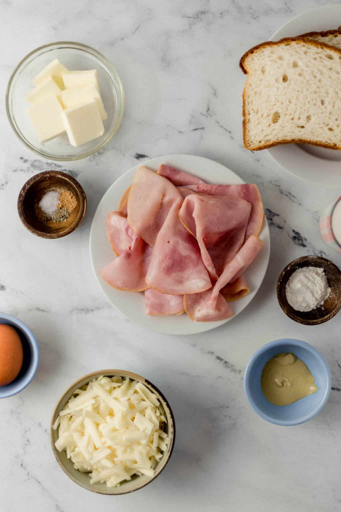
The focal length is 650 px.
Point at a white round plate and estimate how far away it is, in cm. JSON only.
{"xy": [137, 299], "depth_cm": 63.3}
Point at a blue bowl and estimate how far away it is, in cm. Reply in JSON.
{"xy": [298, 406], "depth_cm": 62.5}
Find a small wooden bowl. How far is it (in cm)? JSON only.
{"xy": [37, 195], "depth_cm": 64.2}
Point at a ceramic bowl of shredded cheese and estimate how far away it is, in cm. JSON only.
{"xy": [112, 432], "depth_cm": 59.5}
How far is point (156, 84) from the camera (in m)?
0.653
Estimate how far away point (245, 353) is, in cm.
65.5
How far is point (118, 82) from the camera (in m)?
0.646
